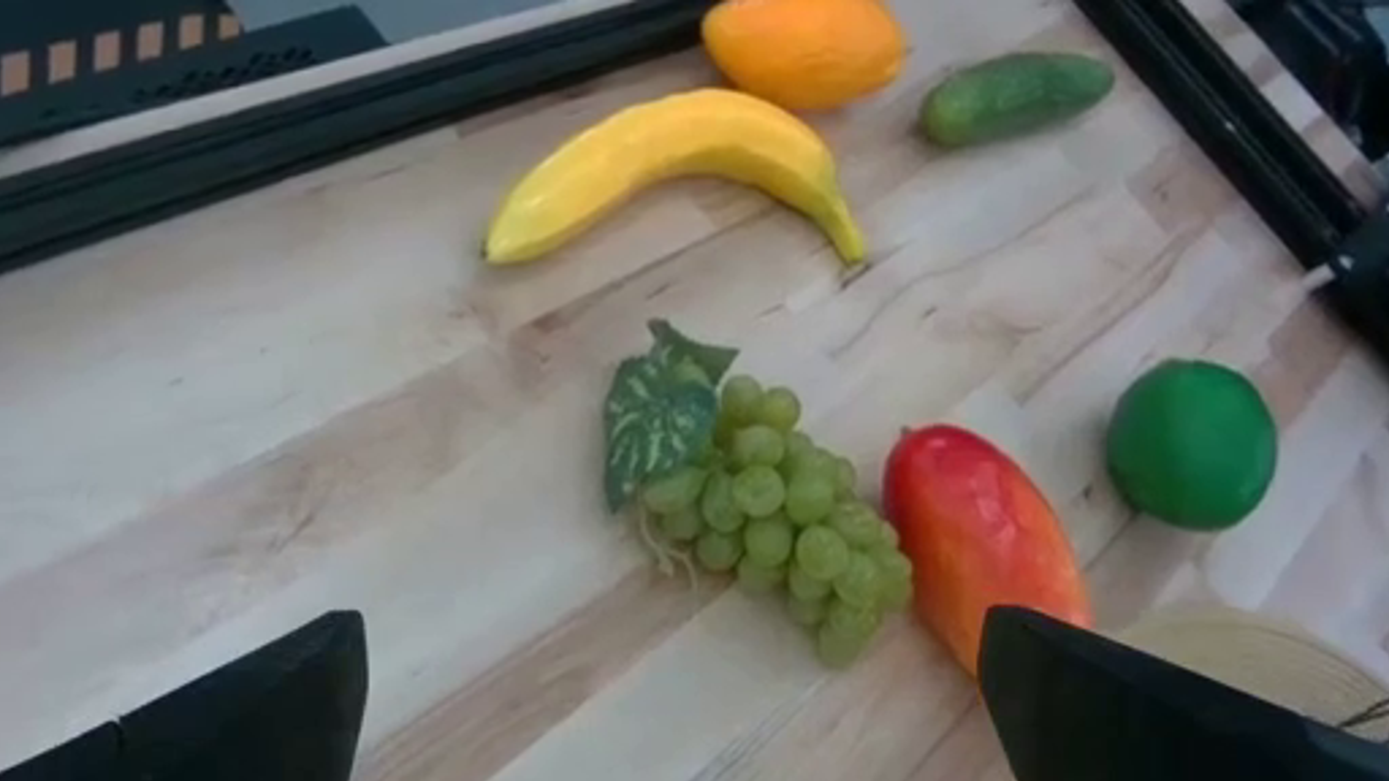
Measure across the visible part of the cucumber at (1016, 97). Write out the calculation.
Physical size ≈ 4.2 cm
Edge pixels: (1006, 58), (1025, 132)
Size in the image = √((1025 − 1006)² + (132 − 58)²) = 76 px
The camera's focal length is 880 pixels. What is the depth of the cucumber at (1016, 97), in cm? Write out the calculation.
Distance = focal length × physical size / size in the image = 880 × 4.2 / 76 = 48.6 cm
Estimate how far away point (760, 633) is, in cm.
33.9
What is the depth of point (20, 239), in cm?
28.3
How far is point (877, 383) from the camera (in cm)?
41.1
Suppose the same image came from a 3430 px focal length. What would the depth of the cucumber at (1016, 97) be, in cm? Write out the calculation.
Distance = focal length × physical size / size in the image = 3430 × 4.2 / 76 = 189.6 cm
